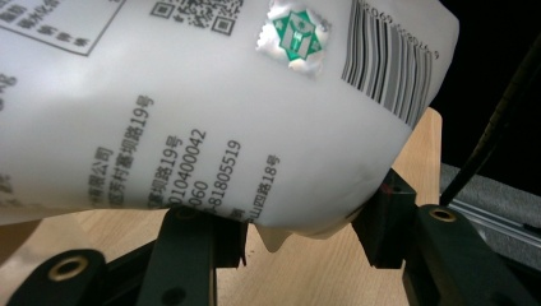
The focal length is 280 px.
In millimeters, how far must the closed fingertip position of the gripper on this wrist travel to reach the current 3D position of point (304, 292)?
84

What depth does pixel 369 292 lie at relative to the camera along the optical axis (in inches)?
6.28

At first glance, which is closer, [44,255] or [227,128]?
[227,128]

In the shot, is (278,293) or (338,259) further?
(338,259)

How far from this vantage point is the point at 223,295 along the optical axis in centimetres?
15.1

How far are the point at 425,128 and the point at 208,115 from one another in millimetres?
322

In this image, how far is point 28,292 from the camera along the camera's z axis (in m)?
0.050

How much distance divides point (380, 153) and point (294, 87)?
0.029 m

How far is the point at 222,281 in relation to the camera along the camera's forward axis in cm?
15.7

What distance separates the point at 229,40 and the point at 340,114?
0.096ft

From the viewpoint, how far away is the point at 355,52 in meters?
0.062

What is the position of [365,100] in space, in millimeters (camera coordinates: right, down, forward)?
(22, -12, 63)

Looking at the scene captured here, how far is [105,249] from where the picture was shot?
16.6 cm

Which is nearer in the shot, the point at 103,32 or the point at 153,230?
the point at 103,32

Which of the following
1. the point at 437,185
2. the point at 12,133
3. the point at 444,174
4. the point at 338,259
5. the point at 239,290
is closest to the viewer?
the point at 12,133

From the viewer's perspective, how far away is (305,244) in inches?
7.13

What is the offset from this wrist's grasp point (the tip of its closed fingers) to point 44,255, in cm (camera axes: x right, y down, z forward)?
(-14.1, 5.2, 4.6)

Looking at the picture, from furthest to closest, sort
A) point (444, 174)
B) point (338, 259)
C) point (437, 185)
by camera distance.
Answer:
point (444, 174) → point (437, 185) → point (338, 259)

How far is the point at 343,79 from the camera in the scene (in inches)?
2.39

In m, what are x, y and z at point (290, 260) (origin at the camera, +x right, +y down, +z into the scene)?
(0.012, 0.066, 0.171)

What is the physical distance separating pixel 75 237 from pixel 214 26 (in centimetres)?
17.4

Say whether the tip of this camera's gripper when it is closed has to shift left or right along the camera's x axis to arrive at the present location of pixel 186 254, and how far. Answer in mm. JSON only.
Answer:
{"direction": "left", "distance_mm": 27}

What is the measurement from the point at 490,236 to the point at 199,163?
1.259 metres

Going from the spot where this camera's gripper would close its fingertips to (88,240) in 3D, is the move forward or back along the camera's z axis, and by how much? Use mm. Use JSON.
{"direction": "forward", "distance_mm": 56}

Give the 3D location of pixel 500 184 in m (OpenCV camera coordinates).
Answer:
(1.002, 0.135, 1.196)

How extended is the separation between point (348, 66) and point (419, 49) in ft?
0.072

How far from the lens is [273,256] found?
0.564 feet
